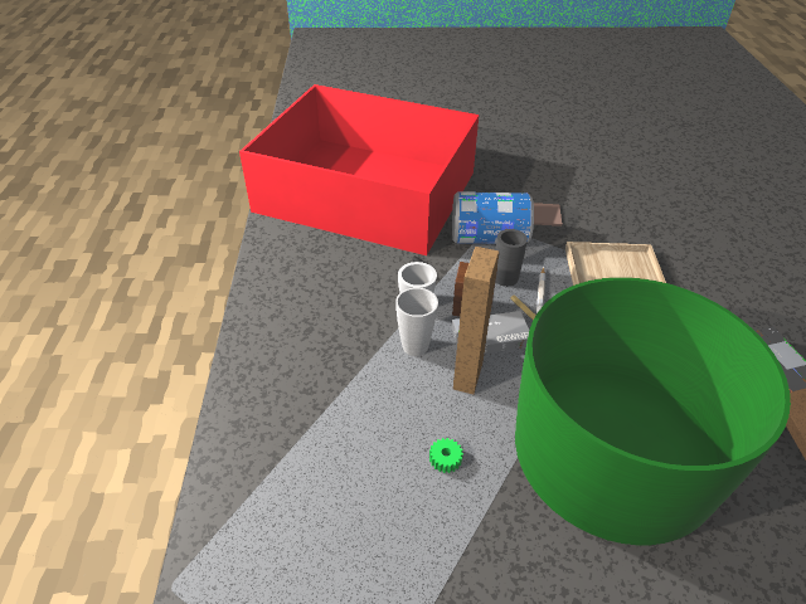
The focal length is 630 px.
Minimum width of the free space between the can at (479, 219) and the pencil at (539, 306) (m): 0.043 m
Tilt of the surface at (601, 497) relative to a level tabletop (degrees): 87°
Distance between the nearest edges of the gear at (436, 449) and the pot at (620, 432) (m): 0.058 m
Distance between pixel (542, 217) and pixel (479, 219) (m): 0.147 m
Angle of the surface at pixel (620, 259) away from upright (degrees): 90°
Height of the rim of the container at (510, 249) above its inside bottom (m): 0.068 m
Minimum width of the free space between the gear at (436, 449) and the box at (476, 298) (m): 0.075 m
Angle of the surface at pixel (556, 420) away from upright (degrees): 0°
